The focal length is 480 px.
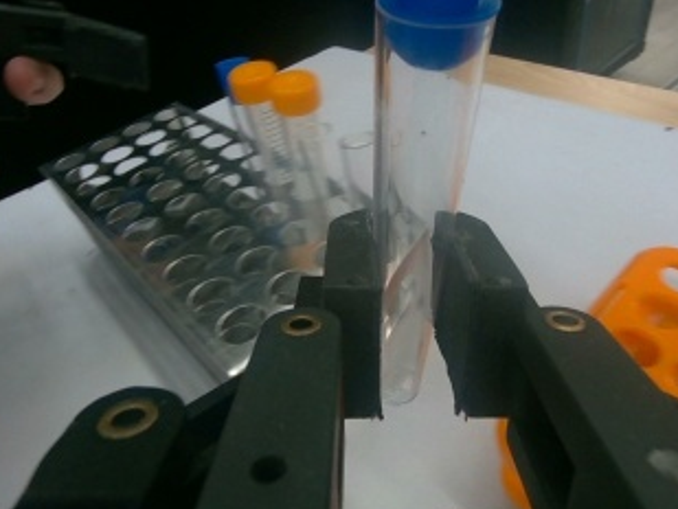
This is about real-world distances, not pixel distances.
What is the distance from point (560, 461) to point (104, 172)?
29.5cm

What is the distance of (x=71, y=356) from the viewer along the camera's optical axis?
0.953 feet

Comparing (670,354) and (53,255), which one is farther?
(53,255)

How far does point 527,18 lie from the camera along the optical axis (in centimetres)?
134.3

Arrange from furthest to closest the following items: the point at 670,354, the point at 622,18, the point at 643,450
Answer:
the point at 622,18 → the point at 670,354 → the point at 643,450

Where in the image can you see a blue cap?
(437, 25)

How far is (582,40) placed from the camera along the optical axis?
54.53 inches

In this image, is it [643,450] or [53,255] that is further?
[53,255]

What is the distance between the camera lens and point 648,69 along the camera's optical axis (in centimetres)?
176.6

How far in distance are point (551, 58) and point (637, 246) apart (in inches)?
52.33

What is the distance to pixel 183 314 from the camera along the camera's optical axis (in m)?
0.191

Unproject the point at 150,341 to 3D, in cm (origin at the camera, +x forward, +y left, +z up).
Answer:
(28.7, 11.0, -5.1)

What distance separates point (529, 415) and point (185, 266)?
171mm

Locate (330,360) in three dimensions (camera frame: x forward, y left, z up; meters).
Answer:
(0.065, 0.001, -0.014)

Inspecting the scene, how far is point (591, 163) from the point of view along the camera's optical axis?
0.328 metres

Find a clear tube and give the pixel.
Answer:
(422, 159)

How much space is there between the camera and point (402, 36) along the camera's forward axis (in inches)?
1.93

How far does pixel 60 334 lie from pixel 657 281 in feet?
1.074

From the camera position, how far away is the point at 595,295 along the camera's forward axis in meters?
0.245
